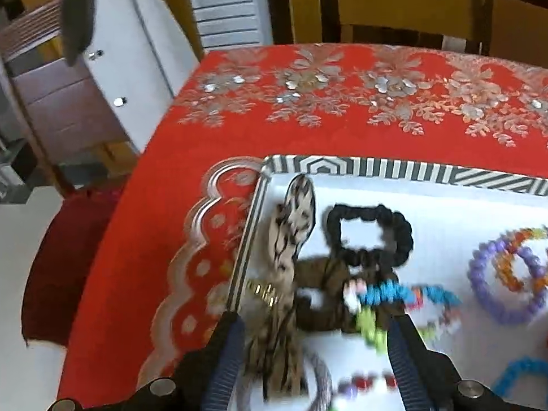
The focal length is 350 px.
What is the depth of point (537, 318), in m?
0.214
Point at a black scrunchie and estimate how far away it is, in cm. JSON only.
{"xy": [392, 220], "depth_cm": 25.5}
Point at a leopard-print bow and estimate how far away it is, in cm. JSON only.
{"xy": [273, 353], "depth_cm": 19.0}
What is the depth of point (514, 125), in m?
0.332
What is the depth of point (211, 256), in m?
0.260
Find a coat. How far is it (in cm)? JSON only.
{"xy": [141, 60], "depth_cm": 56.5}
